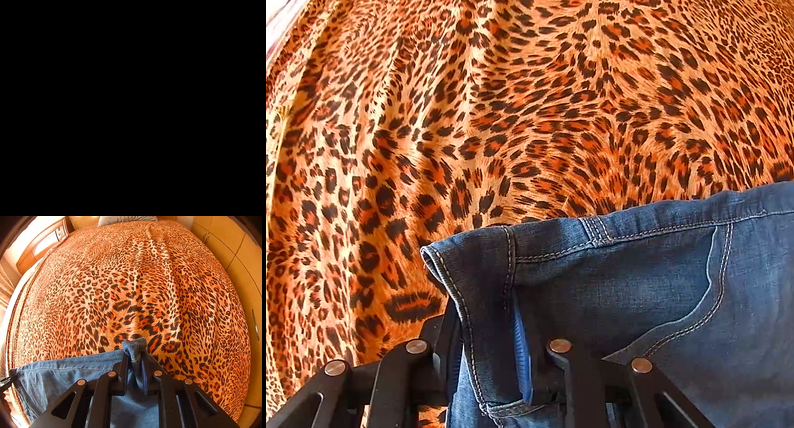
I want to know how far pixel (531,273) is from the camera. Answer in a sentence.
The range from the camera to pixel (531,273) is 11.8 centimeters.
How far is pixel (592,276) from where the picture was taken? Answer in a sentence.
Pixel (592,276) is at a depth of 13.0 centimeters.
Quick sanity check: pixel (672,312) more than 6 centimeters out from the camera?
yes
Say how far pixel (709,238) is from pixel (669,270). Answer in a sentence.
The segment joining pixel (709,238) and pixel (669,270) has a length of 3.8 centimeters.
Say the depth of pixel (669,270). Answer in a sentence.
By my estimate, pixel (669,270) is 13.7 centimeters from the camera.
